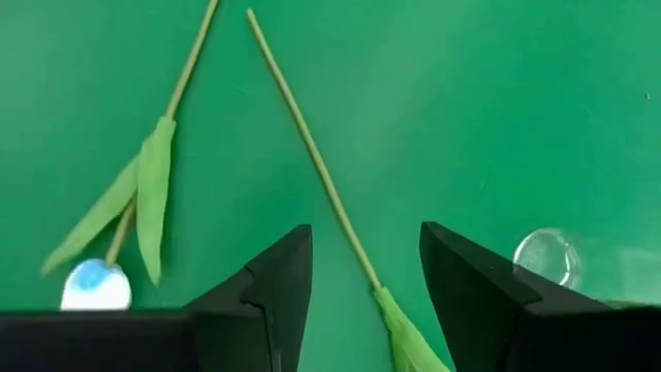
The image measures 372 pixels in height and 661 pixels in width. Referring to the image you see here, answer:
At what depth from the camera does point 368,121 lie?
0.758 ft

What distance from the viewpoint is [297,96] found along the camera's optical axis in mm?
225

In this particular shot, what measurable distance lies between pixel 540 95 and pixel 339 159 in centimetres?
16.0

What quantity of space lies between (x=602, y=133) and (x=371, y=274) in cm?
20.9

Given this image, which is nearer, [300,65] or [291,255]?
[291,255]

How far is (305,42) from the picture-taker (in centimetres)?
22.6

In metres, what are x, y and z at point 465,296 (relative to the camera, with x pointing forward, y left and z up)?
(0.077, -0.032, -0.025)

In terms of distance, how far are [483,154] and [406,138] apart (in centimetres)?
5.9

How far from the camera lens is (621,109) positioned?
0.258 m

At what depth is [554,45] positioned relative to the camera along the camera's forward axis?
0.251 m

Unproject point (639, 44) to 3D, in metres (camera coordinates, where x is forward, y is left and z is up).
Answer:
(0.260, -0.244, 0.110)

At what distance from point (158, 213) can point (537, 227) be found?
0.262 metres

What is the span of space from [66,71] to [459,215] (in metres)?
0.273

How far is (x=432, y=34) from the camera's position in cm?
23.8

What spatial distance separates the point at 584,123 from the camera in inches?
9.98

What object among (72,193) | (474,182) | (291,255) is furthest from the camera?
(474,182)

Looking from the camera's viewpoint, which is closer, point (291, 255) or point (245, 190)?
point (291, 255)

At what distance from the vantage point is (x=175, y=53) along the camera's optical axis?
214 millimetres

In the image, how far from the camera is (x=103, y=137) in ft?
0.682

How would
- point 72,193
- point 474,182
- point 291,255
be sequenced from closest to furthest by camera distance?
point 291,255 < point 72,193 < point 474,182

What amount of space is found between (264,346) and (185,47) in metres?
0.212

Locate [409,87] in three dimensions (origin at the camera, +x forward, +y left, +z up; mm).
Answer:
(235, -58, 69)

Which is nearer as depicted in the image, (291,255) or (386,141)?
(291,255)
